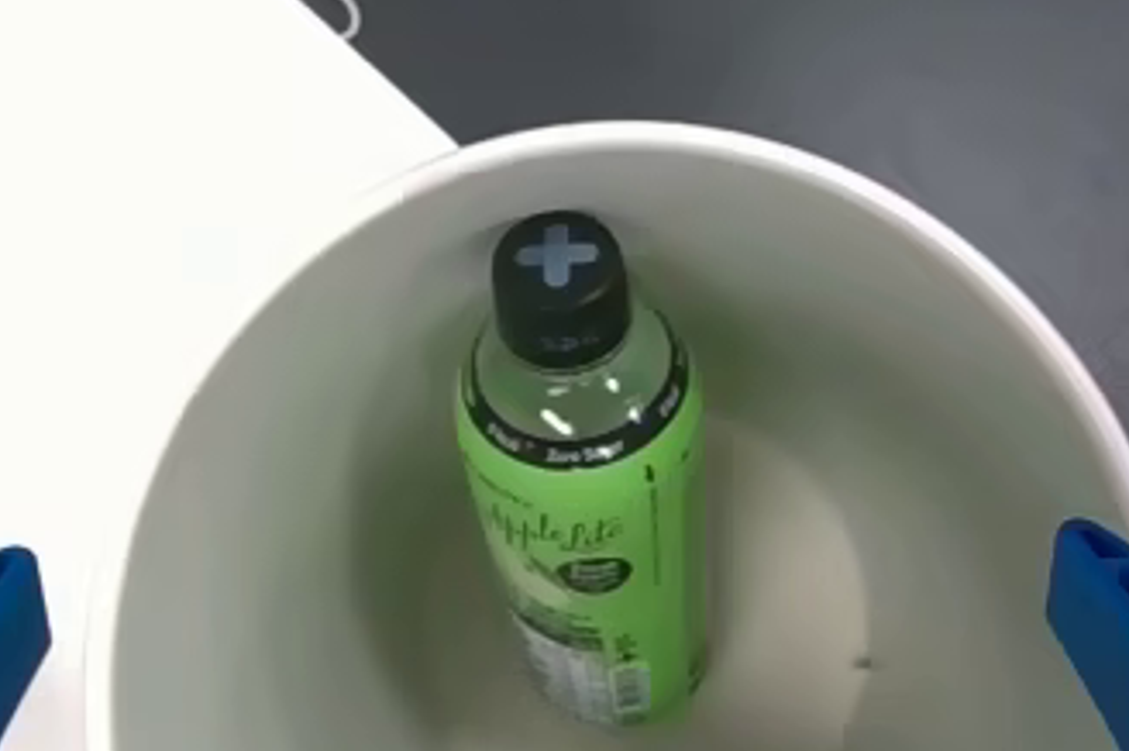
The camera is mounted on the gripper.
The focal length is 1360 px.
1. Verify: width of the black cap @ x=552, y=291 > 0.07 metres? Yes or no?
No
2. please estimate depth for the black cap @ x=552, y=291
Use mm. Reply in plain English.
The distance from the camera to the black cap @ x=552, y=291 is 298 millimetres.
